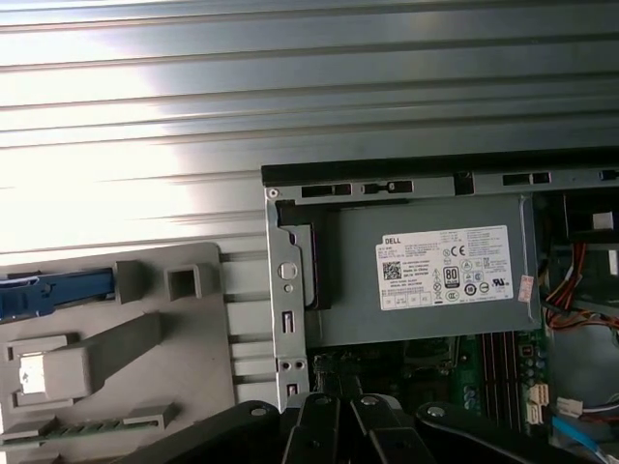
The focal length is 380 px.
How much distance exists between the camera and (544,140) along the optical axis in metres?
0.38

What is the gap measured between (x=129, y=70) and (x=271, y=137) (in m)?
0.15

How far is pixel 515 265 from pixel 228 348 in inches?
10.22

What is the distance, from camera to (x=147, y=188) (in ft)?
1.21

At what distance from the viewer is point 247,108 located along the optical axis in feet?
1.23

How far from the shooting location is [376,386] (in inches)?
13.78

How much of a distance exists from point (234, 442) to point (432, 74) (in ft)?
1.25

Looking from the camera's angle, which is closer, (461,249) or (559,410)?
(461,249)

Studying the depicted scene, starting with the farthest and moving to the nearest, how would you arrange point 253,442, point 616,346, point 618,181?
point 616,346, point 618,181, point 253,442

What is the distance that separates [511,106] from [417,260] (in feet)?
0.85

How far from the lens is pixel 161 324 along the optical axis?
362mm

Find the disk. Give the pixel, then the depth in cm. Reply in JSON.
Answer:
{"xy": [59, 293], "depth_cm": 25.5}

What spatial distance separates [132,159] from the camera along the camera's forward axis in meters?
0.37

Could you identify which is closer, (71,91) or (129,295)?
(129,295)

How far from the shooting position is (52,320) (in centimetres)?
35.8

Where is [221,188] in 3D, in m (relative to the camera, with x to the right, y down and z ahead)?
(-0.086, -0.047, 0.372)

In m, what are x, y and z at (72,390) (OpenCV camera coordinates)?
(-0.140, 0.090, 0.223)

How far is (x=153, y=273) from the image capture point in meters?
0.36
